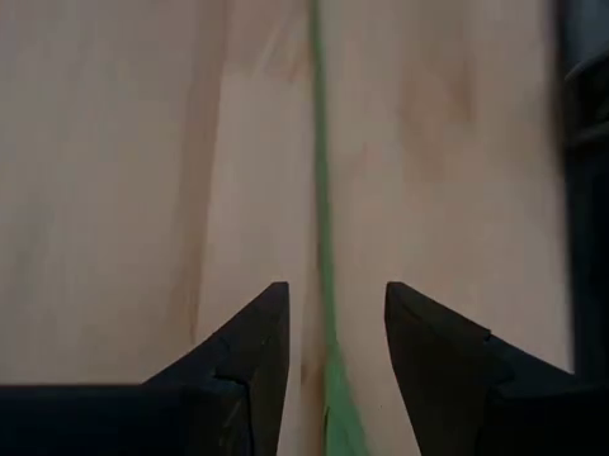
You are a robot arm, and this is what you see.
Give me the range from the camera to the stem at (320,190).
1. 4.3 inches
2. 8.0 inches
2

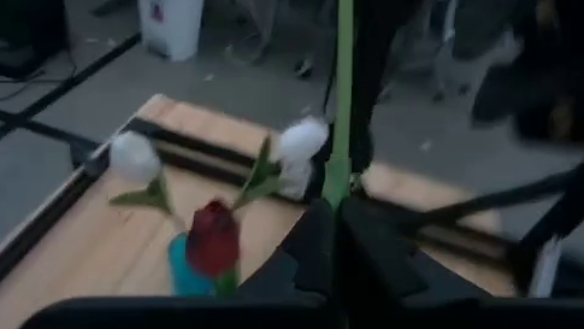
Give me the range from the camera to the spot at pixel (153,256).
1. 22.2 inches
2. 51.1 inches
3. 33.7 inches
4. 14.7 inches
1

